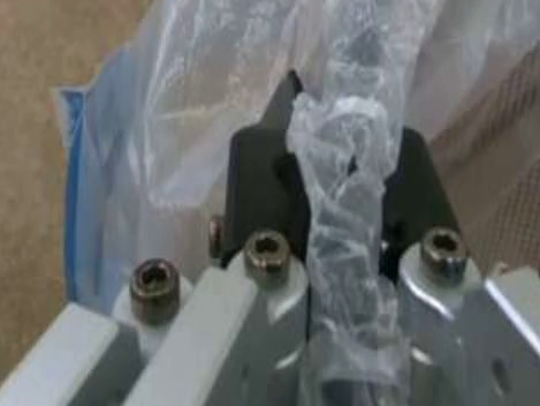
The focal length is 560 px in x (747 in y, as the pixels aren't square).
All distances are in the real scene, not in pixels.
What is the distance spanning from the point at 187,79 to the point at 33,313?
34.7 centimetres

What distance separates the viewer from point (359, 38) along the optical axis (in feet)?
0.37

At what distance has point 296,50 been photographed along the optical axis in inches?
5.02

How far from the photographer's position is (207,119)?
0.454 ft

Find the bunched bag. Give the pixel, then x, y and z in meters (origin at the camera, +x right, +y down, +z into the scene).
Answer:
(359, 28), at (0.019, -0.027, 0.113)

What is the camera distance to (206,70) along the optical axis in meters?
0.14

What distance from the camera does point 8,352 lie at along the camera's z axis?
1.358 feet

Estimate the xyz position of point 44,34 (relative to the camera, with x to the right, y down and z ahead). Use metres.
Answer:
(-0.235, -0.133, 0.571)

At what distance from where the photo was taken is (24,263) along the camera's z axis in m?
0.45

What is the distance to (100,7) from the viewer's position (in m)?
0.62

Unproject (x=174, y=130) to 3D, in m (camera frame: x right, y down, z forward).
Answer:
(-0.024, -0.014, 0.140)

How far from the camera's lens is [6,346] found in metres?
0.41
